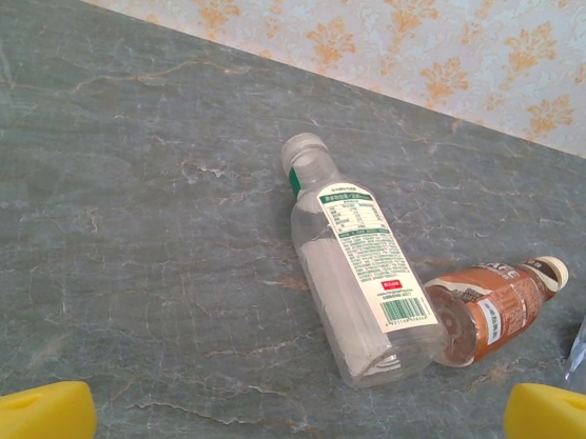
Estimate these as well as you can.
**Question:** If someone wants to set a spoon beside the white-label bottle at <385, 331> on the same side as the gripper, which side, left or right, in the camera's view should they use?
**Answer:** Left.

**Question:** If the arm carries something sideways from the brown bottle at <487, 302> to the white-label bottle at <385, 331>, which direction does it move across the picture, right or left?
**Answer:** Left.

